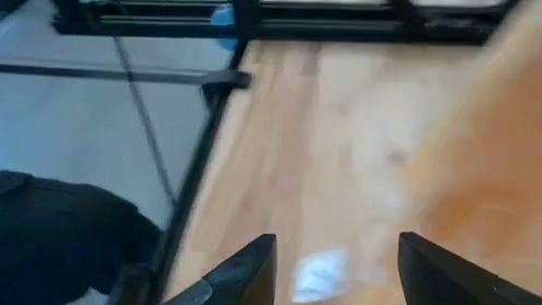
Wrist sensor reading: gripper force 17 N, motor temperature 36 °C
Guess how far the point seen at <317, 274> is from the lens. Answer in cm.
27.4

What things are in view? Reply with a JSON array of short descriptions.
["light wooden tabletop", "black frame bars", "dark gripper fingers", "dark fabric-like item", "thin dark cable", "blue object behind the frame", "blurry orange-tan object", "pale floor"]

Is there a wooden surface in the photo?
Yes, there is a light wooden surface.

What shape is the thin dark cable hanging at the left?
Long, thin and slightly curved.

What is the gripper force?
17 N

